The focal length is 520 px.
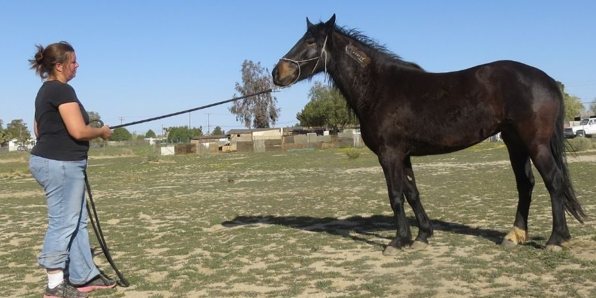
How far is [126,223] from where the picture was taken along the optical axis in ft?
32.2

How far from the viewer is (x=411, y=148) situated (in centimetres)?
637

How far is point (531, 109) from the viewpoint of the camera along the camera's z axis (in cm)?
580

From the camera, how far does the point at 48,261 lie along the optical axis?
4.75m

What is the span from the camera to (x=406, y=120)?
20.5 feet

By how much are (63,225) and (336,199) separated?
25.8ft

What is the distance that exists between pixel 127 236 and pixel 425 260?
4873mm

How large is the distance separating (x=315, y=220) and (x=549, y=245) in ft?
13.6

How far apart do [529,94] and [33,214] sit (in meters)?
10.7

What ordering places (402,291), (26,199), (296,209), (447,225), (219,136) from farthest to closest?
(219,136)
(26,199)
(296,209)
(447,225)
(402,291)

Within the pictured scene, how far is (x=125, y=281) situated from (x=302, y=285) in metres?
1.76

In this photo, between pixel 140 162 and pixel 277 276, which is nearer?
pixel 277 276

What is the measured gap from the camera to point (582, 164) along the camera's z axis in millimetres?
18449

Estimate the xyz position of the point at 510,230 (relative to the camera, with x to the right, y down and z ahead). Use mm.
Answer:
(2872, 1102, 7088)

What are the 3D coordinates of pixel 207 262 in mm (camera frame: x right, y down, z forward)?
(-1064, 1326, 6171)

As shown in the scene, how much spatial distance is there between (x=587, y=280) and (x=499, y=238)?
2047 mm

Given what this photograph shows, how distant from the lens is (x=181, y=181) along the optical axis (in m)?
20.5

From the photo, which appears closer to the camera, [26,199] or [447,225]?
[447,225]

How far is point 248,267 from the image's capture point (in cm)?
583

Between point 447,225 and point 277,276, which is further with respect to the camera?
point 447,225

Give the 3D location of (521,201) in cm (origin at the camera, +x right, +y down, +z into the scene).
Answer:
(277, 65, 650)

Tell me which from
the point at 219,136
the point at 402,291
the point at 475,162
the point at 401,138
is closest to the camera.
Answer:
the point at 402,291

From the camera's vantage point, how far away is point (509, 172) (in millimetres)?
16529
